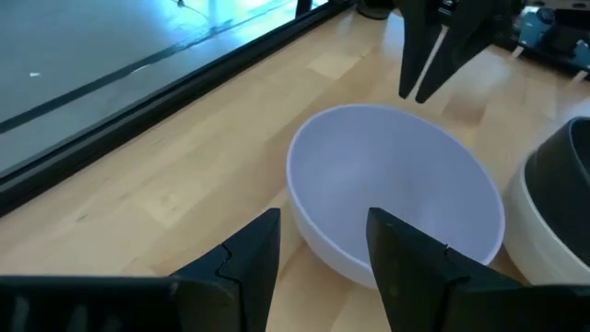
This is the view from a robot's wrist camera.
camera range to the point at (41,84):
61 in.
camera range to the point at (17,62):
65 in.
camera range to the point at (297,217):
7 in.
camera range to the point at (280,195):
11 in.
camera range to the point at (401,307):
3 in.
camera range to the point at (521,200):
9 in.
